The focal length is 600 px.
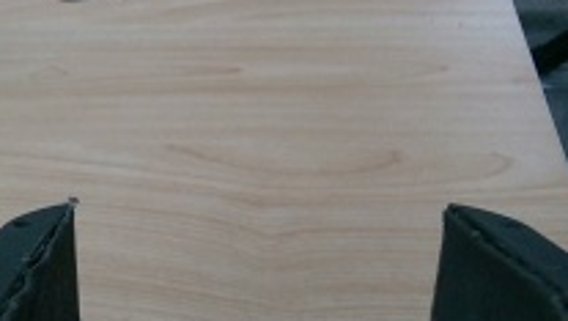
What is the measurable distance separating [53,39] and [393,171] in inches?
8.20

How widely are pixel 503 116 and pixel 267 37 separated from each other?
0.407ft

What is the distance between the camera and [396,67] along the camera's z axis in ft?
0.983

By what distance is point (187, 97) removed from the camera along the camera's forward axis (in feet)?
0.947

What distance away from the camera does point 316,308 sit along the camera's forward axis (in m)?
0.203

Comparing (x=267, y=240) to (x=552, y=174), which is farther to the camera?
(x=552, y=174)

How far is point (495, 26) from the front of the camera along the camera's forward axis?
0.321 m

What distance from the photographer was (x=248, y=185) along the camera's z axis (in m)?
0.245

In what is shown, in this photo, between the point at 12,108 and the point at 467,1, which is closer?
the point at 12,108

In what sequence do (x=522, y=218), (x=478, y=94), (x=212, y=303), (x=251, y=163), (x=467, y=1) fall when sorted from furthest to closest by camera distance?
(x=467, y=1), (x=478, y=94), (x=251, y=163), (x=522, y=218), (x=212, y=303)

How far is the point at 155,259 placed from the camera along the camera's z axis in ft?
0.717

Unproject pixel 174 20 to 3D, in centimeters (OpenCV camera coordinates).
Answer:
(-6.3, -7.9, 34.1)

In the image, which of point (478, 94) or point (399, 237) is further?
point (478, 94)

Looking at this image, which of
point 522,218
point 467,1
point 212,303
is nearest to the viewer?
point 212,303

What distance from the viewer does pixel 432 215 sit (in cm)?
23.1

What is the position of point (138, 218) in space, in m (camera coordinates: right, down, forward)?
(-0.058, 0.023, 0.233)

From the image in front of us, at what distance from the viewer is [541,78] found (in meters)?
1.204

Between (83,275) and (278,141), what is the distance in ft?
0.333

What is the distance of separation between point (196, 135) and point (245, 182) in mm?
38

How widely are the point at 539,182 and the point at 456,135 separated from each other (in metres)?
0.038

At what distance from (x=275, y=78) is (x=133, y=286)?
0.433 feet

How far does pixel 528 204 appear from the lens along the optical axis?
0.235 metres

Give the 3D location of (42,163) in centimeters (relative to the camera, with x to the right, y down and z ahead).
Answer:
(-10.9, 0.1, 25.8)
